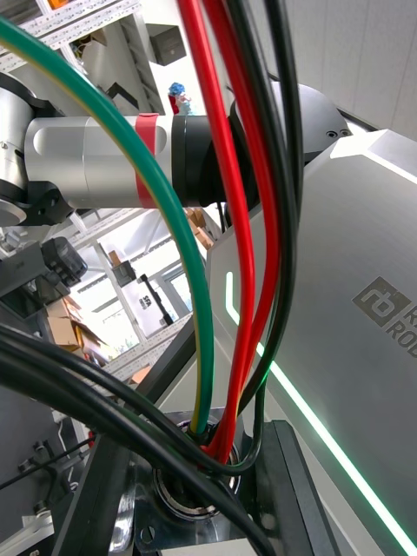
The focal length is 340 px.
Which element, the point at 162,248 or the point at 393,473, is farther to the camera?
the point at 162,248

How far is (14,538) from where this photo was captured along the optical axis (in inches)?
11.35

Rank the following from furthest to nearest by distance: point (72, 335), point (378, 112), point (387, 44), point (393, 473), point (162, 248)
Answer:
point (162, 248)
point (72, 335)
point (378, 112)
point (387, 44)
point (393, 473)

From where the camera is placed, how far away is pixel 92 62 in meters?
2.504

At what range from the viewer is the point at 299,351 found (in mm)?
155

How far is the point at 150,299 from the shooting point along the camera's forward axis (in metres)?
3.657

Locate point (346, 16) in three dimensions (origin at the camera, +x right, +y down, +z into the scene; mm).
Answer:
(926, -1720, 2219)

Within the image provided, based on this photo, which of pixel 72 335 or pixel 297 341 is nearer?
pixel 297 341

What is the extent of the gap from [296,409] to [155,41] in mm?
2763

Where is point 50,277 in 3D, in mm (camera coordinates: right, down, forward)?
(-1247, 7, 2738)

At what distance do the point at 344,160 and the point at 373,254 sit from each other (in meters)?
0.058

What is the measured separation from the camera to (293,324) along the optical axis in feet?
0.529

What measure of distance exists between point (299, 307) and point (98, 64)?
2999mm

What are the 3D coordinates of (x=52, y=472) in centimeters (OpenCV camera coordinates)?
(-133.5, 170.9, 294.2)

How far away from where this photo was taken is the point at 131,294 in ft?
11.765

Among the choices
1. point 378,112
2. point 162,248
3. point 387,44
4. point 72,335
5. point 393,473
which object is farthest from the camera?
point 162,248

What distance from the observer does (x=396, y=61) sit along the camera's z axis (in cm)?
207.8

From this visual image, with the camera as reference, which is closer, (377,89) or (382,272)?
(382,272)

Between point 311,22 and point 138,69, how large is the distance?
4.537ft

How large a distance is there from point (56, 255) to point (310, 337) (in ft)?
9.292

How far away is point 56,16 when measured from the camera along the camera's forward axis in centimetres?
196.0

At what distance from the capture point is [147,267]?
11.969ft

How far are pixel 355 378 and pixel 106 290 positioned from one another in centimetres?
369.3
